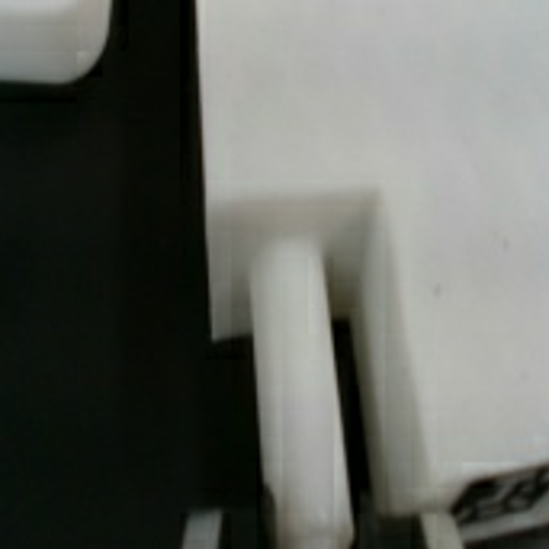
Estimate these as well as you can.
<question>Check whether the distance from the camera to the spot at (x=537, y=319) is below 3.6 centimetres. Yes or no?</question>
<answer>no</answer>
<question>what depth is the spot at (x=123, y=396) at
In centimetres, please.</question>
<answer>10.4 centimetres</answer>
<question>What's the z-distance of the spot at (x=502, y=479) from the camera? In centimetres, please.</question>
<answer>8.7 centimetres</answer>
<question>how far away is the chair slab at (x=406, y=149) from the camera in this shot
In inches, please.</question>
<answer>4.0 inches</answer>
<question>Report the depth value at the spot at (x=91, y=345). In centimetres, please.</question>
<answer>10.7 centimetres</answer>
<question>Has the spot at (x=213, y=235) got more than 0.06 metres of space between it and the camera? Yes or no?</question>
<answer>yes</answer>
